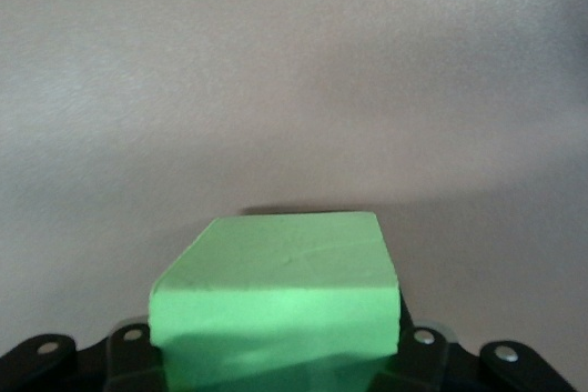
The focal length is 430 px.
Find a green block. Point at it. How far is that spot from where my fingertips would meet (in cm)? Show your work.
Where the fingertips would meet: at (291, 306), depth ≈ 16.4 cm
Green block: at (276, 310), depth ≈ 10.2 cm
Ahead = object depth − fingertip depth = 10.2 − 16.4 = -6.2 cm
Right of the fingertips ≈ 0.0 cm
Down from the fingertips ≈ -2.3 cm
Straight-line distance = √(ahead² + right² + down²) = √((-6.2)² + 0.0² + (-2.3)²) = 6.6 cm
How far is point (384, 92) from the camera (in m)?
0.160
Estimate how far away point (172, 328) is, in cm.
10.3
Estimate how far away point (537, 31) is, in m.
0.154
